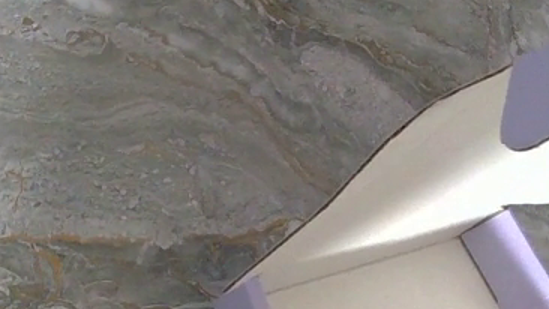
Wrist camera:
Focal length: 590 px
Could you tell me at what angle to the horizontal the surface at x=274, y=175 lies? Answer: roughly 0 degrees
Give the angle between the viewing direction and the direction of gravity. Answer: roughly 33 degrees
